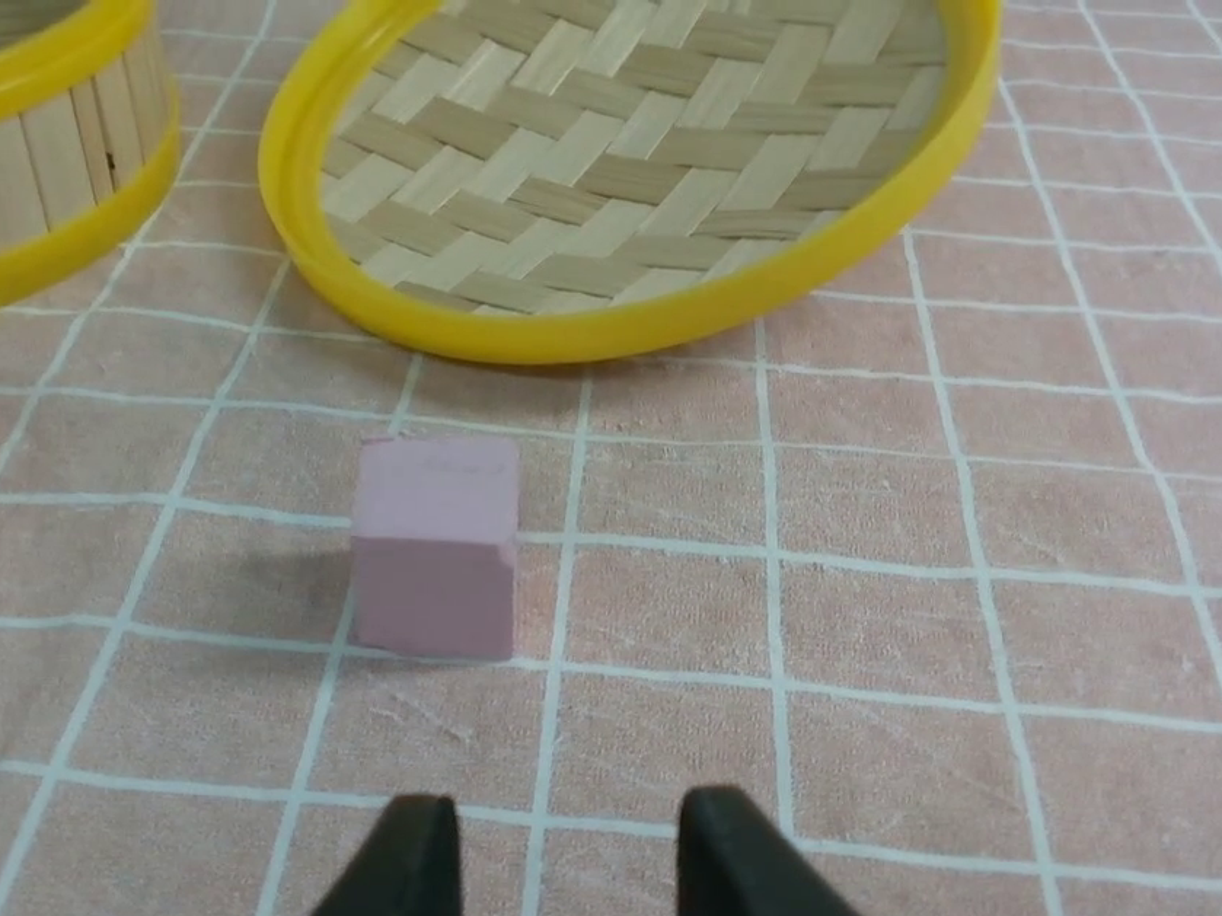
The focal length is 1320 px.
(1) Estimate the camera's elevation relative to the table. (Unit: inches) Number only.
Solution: 8.5
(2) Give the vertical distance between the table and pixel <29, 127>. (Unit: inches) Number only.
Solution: 1.9
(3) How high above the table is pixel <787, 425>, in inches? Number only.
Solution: 0.0
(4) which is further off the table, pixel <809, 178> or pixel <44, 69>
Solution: pixel <44, 69>
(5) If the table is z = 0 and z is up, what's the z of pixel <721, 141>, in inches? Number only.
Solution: 1.3
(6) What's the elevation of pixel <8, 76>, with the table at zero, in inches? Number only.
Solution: 2.4
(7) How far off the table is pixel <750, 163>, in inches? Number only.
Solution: 1.4
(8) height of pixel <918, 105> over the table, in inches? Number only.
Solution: 2.2
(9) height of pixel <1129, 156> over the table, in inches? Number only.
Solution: 0.0
